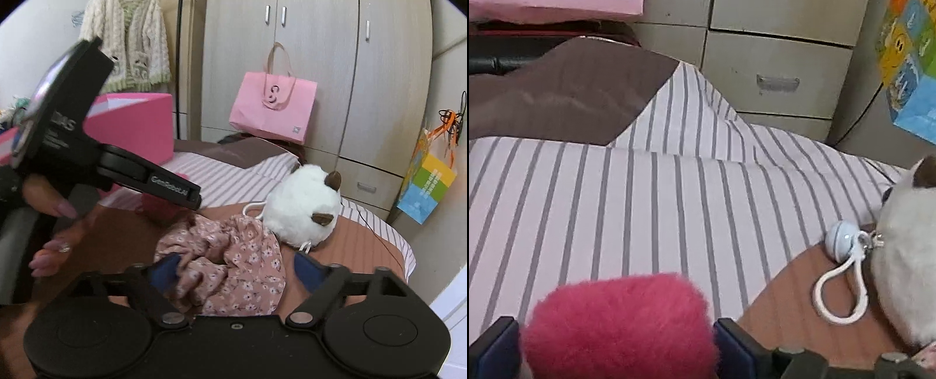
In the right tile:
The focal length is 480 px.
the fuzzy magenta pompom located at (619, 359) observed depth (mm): 119
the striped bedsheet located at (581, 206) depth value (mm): 217
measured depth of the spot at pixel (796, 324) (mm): 189
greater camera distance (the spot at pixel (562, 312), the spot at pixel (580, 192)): spot at pixel (580, 192)
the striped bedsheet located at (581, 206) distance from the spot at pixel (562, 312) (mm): 95
